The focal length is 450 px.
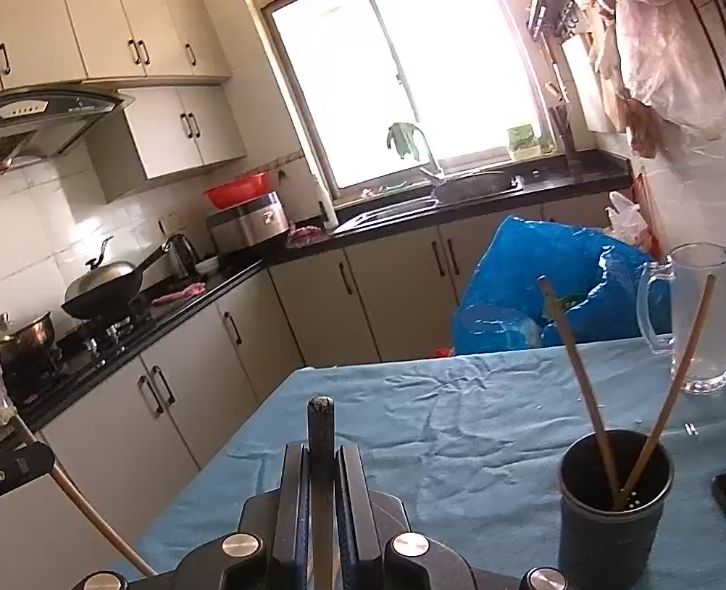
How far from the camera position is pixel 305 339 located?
188.6 cm

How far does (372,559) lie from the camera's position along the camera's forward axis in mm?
75

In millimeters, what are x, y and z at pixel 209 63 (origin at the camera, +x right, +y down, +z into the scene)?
(-733, -1196, 1944)

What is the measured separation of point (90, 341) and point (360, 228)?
1.039m

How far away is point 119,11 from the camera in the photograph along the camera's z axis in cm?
141.3

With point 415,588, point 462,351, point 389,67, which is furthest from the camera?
point 389,67

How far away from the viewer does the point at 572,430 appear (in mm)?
420

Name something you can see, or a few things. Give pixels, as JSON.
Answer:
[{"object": "dark holder cup", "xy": [614, 511]}, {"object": "blue plastic bag", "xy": [533, 290]}, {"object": "glass mug", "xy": [717, 333]}]

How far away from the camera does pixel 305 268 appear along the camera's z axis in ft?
5.749

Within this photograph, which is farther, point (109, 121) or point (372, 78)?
point (372, 78)

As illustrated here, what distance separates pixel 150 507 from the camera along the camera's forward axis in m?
1.060

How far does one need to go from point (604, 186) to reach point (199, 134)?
1721 millimetres

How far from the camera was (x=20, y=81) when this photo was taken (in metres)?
0.993

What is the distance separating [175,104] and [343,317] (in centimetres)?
124.4

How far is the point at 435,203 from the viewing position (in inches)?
65.28

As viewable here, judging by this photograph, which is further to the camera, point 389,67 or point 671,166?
point 389,67

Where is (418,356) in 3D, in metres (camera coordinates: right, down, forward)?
(0.220, 0.238, 1.738)

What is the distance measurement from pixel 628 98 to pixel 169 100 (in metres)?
1.794
